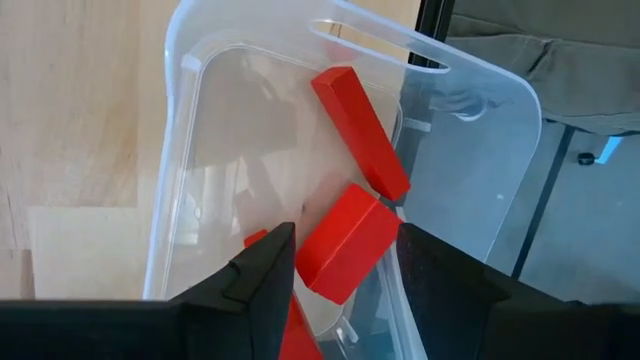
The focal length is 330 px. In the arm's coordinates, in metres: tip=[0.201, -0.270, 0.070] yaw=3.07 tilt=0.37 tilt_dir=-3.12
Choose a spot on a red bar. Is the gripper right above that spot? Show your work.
Red bar: pixel (336, 84)
Where the gripper would land: (286, 173)
Gap right in the image ≈ 0.019 m
Gap up in the image ≈ 0.049 m
Image right, in the arm's axes = (cos(yaw), sin(yaw)) = (cos(3.07), sin(3.07)) = (-0.997, 0.072)
Image up, in the arm's axes = (-sin(yaw), cos(yaw)) = (-0.072, -0.997)
Move = gap right × image right + gap up × image up = 0.019 × (-0.997, 0.072) + 0.049 × (-0.072, -0.997) = (-0.022, -0.047) m
Target = tip + move = (0.201, -0.270) + (-0.022, -0.047) = (0.179, -0.317) m
Distance to move = √((-0.022)² + (-0.047)²) = 0.052 m
Lined up (within 0.02 m)? 0.052 ≥ 0.02, so no
